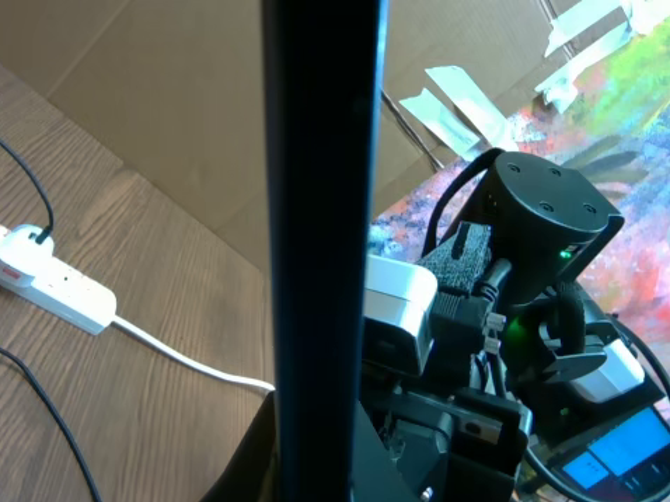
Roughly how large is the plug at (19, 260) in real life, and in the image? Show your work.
Physical size ~ 5.6 cm
Edges: (0, 283), (36, 241)
Apparent size = sqrt((36 - 0)**2 + (283 - 241)**2) = 55 px
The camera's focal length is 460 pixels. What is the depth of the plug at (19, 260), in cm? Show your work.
Depth = focal length * physical size / apparent size = 460 * 5.6 / 55 = 46.8 cm
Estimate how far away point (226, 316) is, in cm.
80.9
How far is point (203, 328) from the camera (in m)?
0.74
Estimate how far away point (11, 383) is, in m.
0.45
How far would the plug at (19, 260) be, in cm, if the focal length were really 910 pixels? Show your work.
Depth = focal length * physical size / apparent size = 910 * 5.6 / 55 = 92.7 cm
